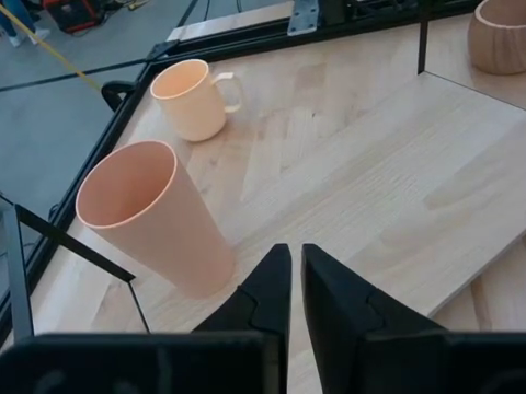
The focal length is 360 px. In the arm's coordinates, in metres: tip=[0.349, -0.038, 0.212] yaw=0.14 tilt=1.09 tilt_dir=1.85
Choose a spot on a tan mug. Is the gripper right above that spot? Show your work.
Tan mug: pixel (186, 93)
Where the gripper would land: below the image
Offset right in the image ≈ -0.146 m
Offset up in the image ≈ 0.345 m
Image right, in the arm's axes = (cos(yaw), sin(yaw)) = (cos(0.14), sin(0.14)) = (0.990, 0.140)
Image up, in the arm's axes = (-sin(yaw), cos(yaw)) = (-0.140, 0.990)
Move = offset right · image right + offset up · image up = -0.146 · (0.990, 0.140) + 0.345 · (-0.140, 0.990) = (-0.193, 0.321) m
Target = tip + move = (0.349, -0.038) + (-0.193, 0.321) = (0.156, 0.283) m
Distance to move = √((-0.193)² + 0.321²) = 0.375 m
Lined up (within 0.02 m)? 0.375 ≥ 0.02, so no
